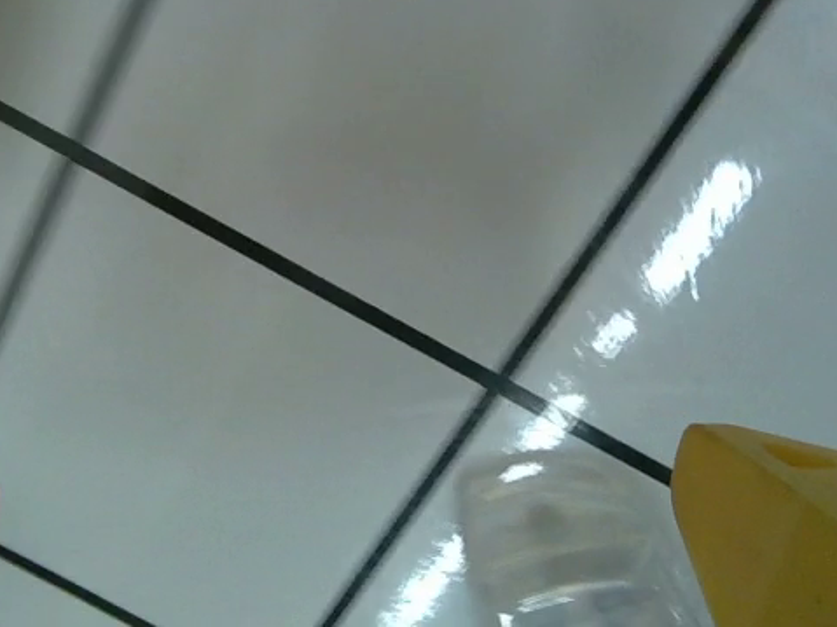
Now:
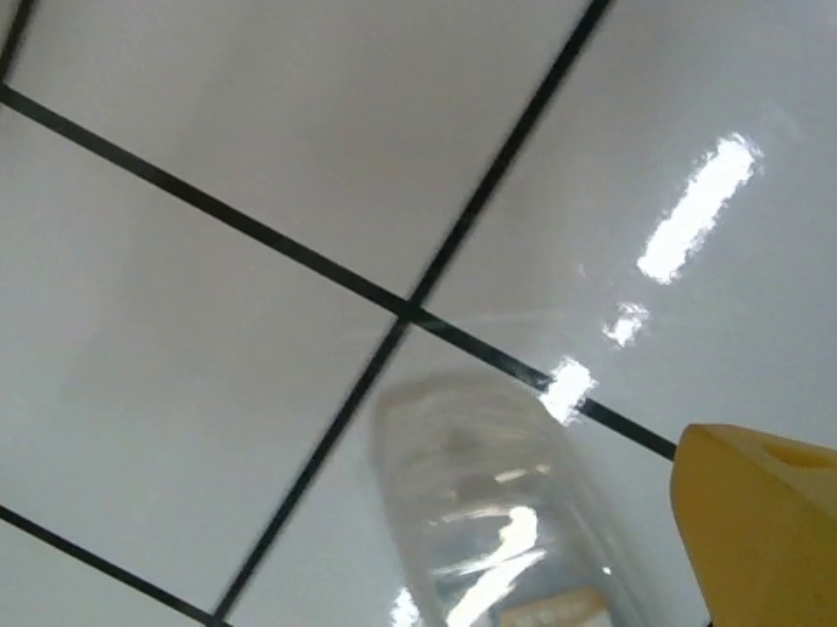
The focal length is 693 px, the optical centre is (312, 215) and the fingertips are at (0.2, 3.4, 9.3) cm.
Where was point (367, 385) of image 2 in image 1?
[450, 457]
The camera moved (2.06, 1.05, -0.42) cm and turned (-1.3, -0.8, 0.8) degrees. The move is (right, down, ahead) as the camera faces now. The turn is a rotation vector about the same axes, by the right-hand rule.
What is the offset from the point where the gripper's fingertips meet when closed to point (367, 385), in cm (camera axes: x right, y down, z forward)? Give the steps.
Match in image 1: (450, 457)
Lens distortion: small
Without the rotation = (450, 457) rotated by (1.3, 0.8, -0.8) degrees = (462, 438)
Parallax in x = 462 - 367 = 95 px
Pixels from centre = 462 - 312 = 150 px
Depth = (focal length * move right - pixels from centre * move ahead) / parallax = (693 * 2.06 - 150 * (-0.42)) / 95 = (1427.58 - (-63)) / 95 = 1490.58 / 95 = 15.7 cm
Right of the camera = (x - centre x) * depth / focal length = (367 - 312) * 15.7 / 693 = 1.2 cm
Down from the camera = (y - centre y) * depth / focal length = (385 - 215) * 15.7 / 693 = 3.9 cm
Offset = (right, down, depth) - fingertips = (1.2, 3.9, 15.7) - (0.2, 3.4, 9.3) = (1.0, 0.5, 6.4) cm
Between the fingers? no
